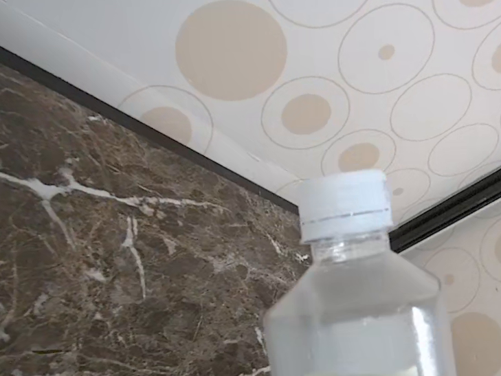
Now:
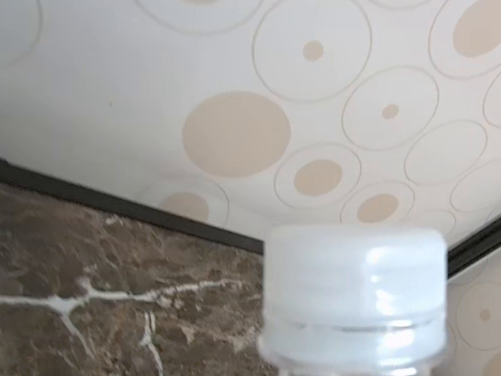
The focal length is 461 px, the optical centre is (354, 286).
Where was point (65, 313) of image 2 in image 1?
[46, 198]
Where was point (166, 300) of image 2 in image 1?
[149, 209]
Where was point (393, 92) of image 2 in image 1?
[392, 31]
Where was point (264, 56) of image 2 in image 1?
out of view
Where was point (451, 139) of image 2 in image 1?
[438, 93]
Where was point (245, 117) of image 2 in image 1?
[243, 32]
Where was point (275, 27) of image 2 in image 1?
out of view
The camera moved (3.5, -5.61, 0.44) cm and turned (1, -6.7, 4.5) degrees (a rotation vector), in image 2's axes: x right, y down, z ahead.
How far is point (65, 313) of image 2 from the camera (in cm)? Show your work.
Same point in image 1: (46, 198)
Lens distortion: small, but non-square pixels can throw off triangulation
Estimated depth ≈ 35.1 cm
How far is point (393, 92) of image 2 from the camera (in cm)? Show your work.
Same point in image 1: (392, 31)
Lens distortion: small, but non-square pixels can throw off triangulation
Estimated depth ≈ 45.9 cm
